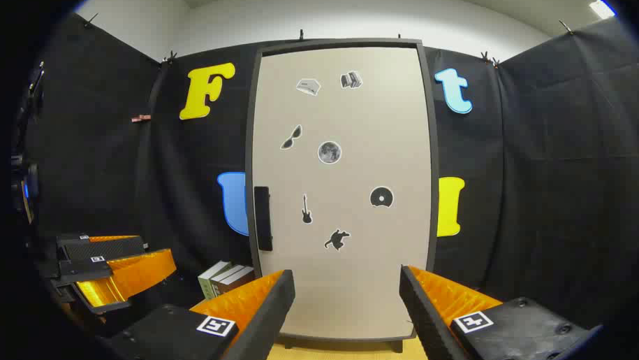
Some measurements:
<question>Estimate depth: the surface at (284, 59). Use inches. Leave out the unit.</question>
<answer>17.1</answer>
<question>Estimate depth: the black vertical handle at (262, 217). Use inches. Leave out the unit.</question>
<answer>16.2</answer>
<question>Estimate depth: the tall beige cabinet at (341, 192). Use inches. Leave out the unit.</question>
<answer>16.1</answer>
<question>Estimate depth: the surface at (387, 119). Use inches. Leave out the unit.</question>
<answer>15.1</answer>
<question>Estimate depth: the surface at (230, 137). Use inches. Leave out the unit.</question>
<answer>34.8</answer>
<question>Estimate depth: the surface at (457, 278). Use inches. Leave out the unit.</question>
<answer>35.9</answer>
